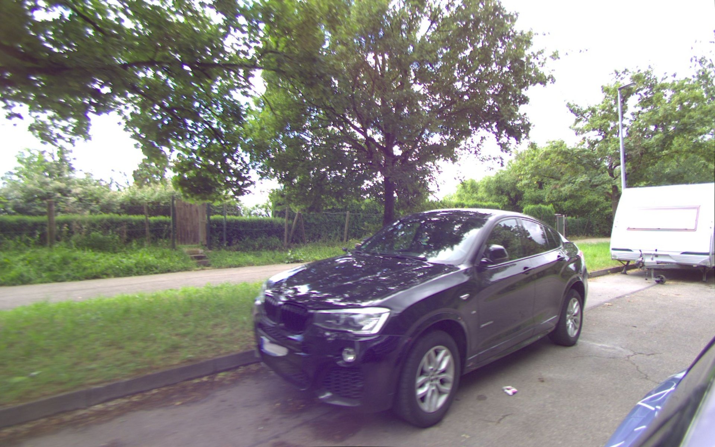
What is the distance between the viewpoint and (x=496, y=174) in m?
37.3

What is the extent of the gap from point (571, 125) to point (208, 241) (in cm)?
1848

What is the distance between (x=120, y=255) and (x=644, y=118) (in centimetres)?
2029

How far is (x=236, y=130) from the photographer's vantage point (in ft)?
25.8

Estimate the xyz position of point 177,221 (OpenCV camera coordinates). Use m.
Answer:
(-5.89, 0.07, 12.43)

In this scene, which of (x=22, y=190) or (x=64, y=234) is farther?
(x=22, y=190)

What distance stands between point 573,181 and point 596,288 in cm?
956

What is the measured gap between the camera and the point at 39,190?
1211 centimetres

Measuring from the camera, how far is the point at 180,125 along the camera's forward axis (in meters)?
7.14

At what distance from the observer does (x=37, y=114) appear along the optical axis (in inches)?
300

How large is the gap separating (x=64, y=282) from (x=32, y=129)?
13.0ft

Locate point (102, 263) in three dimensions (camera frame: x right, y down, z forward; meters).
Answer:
(-7.03, 1.19, 10.41)

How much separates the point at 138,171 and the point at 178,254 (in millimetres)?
5533

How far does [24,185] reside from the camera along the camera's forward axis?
1163cm

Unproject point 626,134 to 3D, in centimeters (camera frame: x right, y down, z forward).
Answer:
(1239, -370, 1675)

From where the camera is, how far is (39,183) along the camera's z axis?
12.3 metres

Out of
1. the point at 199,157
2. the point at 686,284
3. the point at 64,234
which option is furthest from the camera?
the point at 64,234

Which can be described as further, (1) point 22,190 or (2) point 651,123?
(2) point 651,123

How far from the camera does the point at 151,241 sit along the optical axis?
1226cm

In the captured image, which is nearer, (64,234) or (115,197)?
(64,234)

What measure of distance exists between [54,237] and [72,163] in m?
5.24

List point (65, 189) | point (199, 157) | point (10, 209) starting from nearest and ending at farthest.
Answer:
point (199, 157)
point (10, 209)
point (65, 189)

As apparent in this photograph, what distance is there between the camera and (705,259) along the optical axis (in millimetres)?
8918
